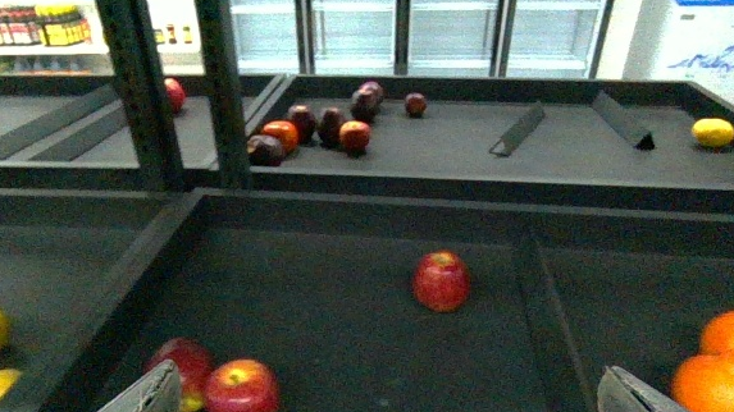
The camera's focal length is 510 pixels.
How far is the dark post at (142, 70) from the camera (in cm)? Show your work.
Actual size ≈ 7.7 cm
Endpoints: (115, 77), (161, 66)
Size in pixels = sqrt((161 - 115)^2 + (77 - 66)^2) = 47 px
Depth = focal length * actual size / size in pixels = 510 * 7.7 / 47 = 83.6 cm
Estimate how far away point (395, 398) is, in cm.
62.3
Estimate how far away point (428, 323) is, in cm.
73.9
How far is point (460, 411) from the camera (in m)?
0.608
